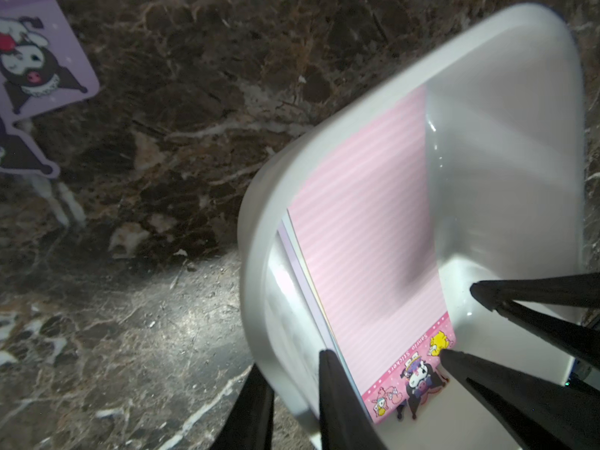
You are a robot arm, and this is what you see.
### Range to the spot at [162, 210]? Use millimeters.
110

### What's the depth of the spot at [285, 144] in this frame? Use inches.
5.0

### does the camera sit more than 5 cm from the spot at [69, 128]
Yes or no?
Yes.

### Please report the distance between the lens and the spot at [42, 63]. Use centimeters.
8.3

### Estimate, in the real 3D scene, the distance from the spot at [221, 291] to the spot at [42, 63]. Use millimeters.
109

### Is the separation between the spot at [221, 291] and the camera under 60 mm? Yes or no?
No.

